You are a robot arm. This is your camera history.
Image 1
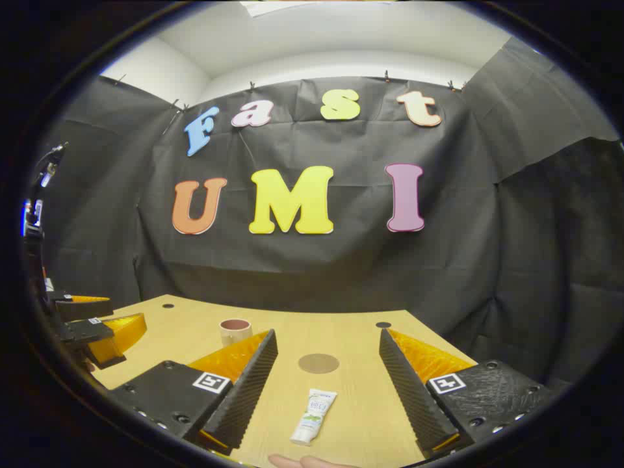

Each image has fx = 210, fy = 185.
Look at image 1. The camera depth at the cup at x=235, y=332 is 37.4 centimetres.
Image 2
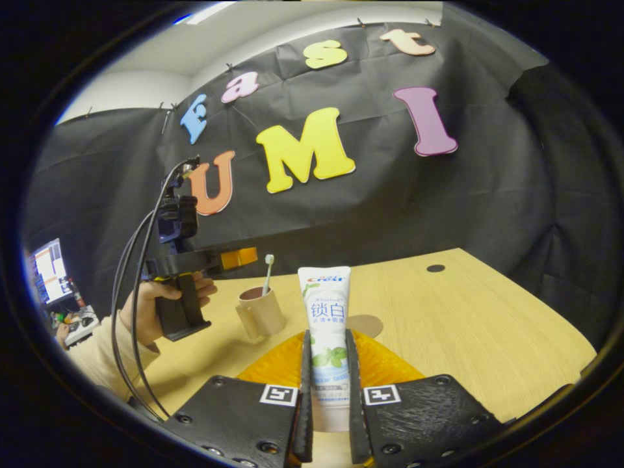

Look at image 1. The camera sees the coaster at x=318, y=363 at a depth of 37.9 centimetres.
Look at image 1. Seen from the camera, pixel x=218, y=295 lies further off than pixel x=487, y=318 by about 30.3 centimetres.
